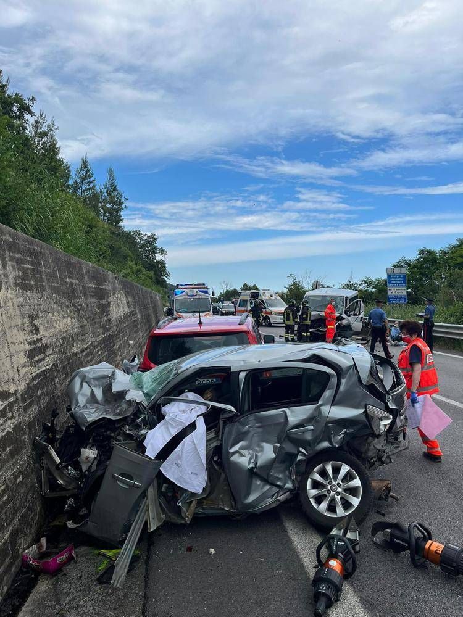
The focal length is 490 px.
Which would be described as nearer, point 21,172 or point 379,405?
point 379,405

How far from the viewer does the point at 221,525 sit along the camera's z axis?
4.22m

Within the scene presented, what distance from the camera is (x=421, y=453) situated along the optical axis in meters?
5.86

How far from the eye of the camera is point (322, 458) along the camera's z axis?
4.09 m

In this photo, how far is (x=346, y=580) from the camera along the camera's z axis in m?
3.34

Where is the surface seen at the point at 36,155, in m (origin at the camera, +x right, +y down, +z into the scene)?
(-8.05, -6.31, 20.19)

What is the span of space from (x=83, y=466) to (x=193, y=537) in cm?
108

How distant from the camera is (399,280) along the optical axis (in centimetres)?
2400

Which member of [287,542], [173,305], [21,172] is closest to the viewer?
[287,542]

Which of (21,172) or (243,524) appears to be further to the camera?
(21,172)

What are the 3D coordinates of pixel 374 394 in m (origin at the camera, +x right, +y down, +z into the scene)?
(1.30, 0.78, 4.43)

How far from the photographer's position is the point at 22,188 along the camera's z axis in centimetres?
874

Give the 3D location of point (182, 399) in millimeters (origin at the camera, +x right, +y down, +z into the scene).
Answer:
(-420, 780, 4184)

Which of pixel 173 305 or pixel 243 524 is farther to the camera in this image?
pixel 173 305

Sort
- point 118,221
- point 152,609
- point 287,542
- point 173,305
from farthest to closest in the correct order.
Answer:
point 118,221 → point 173,305 → point 287,542 → point 152,609

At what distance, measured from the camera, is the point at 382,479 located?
198 inches

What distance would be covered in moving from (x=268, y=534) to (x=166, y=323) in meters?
3.49

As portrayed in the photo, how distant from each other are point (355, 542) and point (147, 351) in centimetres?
348

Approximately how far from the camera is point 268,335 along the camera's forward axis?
7.28m

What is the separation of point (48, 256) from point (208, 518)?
351 cm

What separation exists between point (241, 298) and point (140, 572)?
100.0 ft

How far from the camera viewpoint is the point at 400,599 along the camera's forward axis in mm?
3066

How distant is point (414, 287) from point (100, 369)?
5512cm
